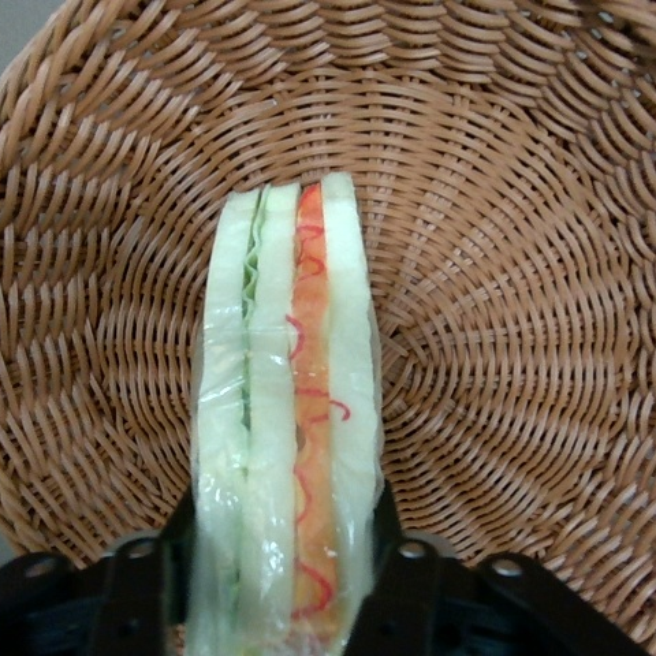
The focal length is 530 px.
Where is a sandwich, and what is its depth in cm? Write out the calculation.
Position in the image: (289, 436)
Edges: (194, 412), (380, 417)
Apparent size = sqrt((380 - 194)^2 + (417 - 412)^2) = 186 px
Real size: about 5.0 cm
Distance from the camera = focal length * real size / apparent size = 530 * 5.0 / 186 = 14.2 cm
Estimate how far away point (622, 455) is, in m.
0.21
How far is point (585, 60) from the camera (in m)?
0.16
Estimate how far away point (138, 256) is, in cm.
21.2
